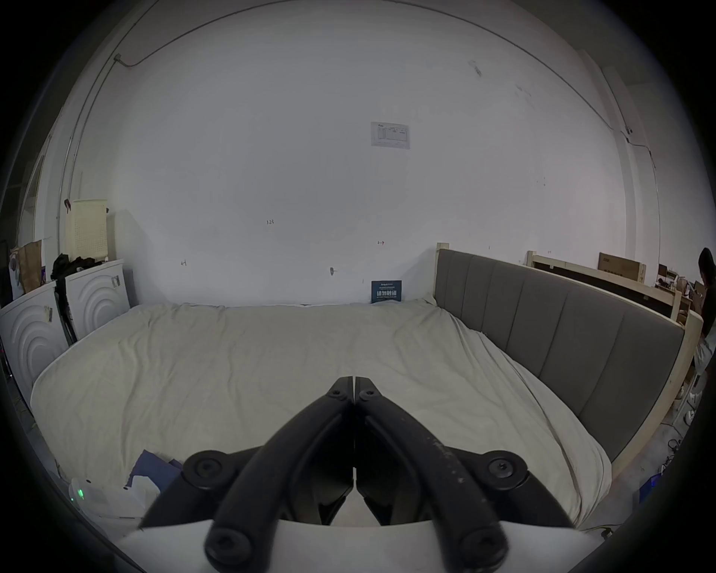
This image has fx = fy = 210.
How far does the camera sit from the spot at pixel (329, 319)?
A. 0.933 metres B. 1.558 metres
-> A
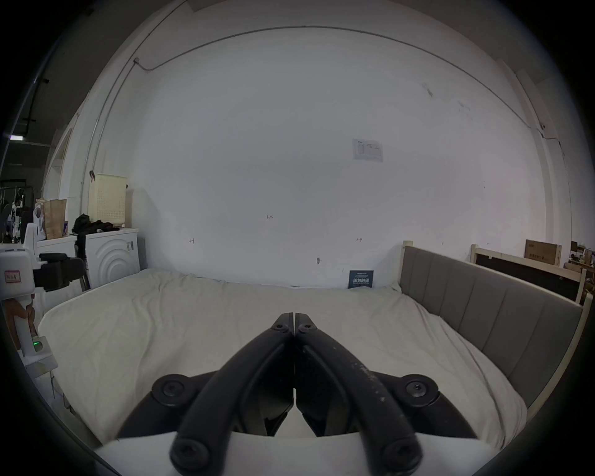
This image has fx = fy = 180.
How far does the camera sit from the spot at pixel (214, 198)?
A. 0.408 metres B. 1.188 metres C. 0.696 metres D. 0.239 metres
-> B
